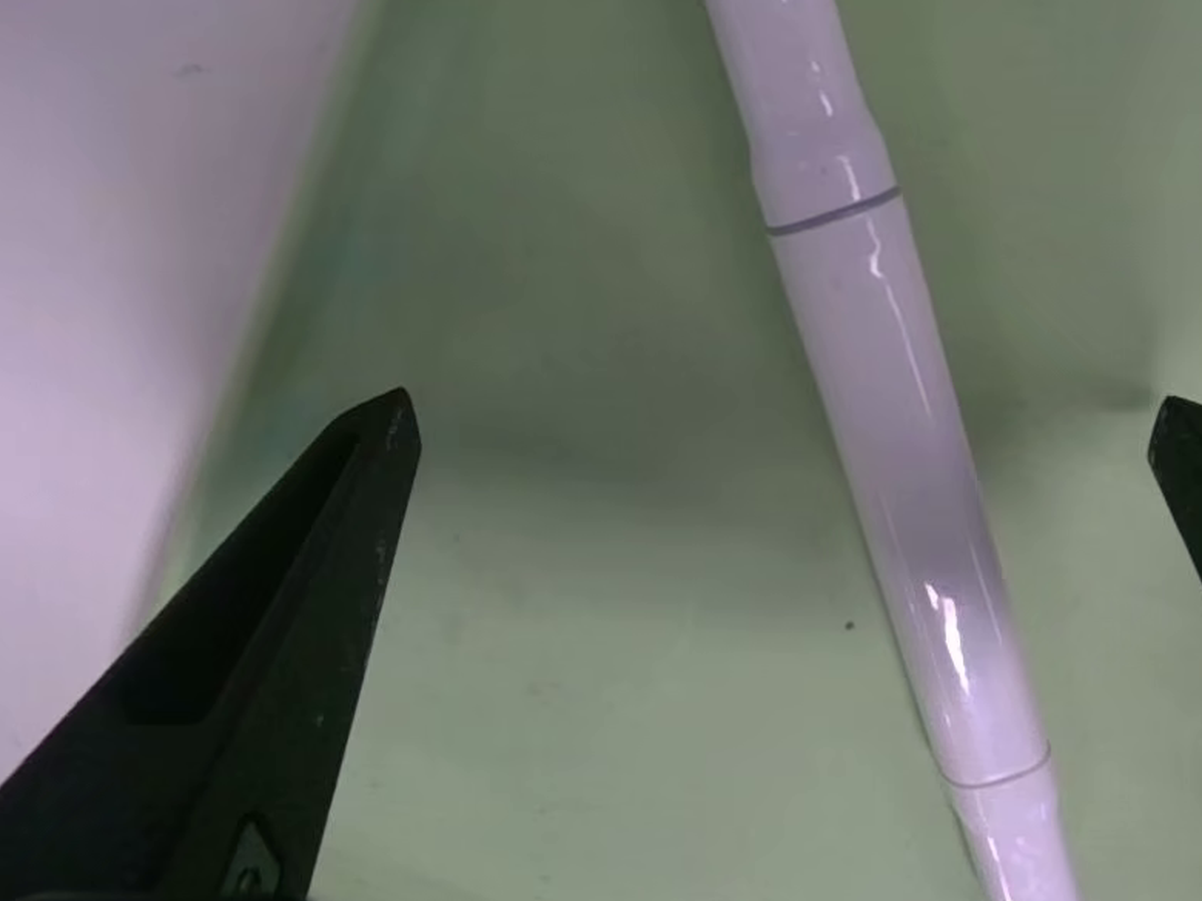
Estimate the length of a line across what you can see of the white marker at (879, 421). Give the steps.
Actual size ≈ 1.6 cm
Edges: (833, 435), (957, 399)
Apparent size = √((957 - 833)² + (435 - 399)²) = 129 px
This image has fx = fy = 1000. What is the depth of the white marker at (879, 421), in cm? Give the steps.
Distance from the camera = focal length · actual size / apparent size = 1000 · 1.6 / 129 = 12.4 cm
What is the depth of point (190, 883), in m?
0.065
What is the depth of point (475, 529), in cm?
13.9
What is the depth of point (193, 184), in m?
0.127
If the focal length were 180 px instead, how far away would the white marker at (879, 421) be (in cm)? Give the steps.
Distance from the camera = focal length · actual size / apparent size = 180 · 1.6 / 129 = 2.2 cm
